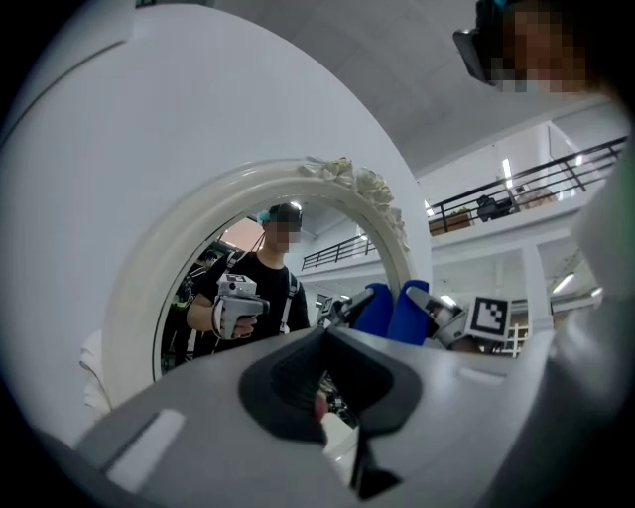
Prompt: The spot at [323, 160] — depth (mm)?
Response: I'd say 224 millimeters.

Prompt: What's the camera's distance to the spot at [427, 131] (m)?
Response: About 2.233 meters.

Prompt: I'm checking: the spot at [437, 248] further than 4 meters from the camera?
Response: No

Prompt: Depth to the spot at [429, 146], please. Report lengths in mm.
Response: Roughly 2539 millimeters.

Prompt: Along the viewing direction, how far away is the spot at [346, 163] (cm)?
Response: It's 23.7 centimeters away.

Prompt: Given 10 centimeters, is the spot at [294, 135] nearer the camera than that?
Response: No

